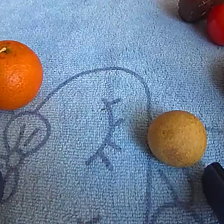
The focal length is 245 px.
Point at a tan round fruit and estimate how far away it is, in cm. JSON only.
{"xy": [176, 137], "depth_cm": 10.1}
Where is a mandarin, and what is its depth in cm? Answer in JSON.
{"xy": [8, 74], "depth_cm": 11.4}
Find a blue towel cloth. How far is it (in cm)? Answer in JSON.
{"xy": [64, 2], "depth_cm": 19.0}
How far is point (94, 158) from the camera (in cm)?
11.5
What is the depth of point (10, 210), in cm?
9.9
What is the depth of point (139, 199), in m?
0.102
